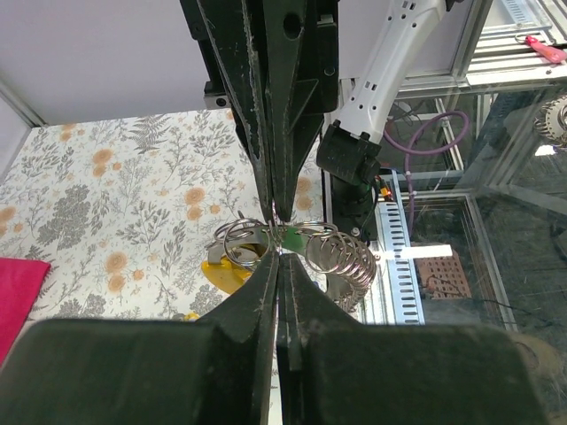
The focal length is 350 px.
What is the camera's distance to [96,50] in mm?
724

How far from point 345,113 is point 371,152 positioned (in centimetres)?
6.7

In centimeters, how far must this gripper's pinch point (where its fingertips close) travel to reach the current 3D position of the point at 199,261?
45.8

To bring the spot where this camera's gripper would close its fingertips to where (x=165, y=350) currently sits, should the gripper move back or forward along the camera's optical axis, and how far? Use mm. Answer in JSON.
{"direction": "back", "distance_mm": 117}

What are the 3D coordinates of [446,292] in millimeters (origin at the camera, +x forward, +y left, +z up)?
(502, -236, -111)

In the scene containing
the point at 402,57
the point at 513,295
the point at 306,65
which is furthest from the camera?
the point at 513,295

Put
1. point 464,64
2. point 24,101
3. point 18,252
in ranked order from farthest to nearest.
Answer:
1. point 24,101
2. point 464,64
3. point 18,252

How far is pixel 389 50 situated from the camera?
0.448 meters

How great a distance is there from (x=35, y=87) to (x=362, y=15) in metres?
0.755

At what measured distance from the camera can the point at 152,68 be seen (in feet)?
2.488

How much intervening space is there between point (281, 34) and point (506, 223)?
0.554m

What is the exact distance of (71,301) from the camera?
0.573 meters

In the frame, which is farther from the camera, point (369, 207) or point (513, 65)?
point (513, 65)

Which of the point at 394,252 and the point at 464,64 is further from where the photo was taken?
the point at 464,64

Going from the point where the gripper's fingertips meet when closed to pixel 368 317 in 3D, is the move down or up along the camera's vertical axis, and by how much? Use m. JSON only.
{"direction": "down", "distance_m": 0.126}

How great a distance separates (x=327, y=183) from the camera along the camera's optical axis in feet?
2.043

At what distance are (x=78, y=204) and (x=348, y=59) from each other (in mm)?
637

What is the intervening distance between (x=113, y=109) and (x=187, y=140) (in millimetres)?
267

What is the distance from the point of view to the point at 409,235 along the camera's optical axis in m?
0.558

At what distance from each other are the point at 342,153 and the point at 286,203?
1.184ft

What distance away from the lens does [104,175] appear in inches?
28.36

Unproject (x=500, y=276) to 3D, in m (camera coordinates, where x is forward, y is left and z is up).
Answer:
(0.506, -0.319, -0.088)

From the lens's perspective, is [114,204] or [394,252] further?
[114,204]

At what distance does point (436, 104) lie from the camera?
2.394 ft

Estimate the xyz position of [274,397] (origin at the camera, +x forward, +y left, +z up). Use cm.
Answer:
(8.6, 0.3, -4.5)

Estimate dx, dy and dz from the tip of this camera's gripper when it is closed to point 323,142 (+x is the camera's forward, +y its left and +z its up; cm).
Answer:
(35.4, -5.9, 12.8)

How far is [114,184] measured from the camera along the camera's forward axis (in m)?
0.702
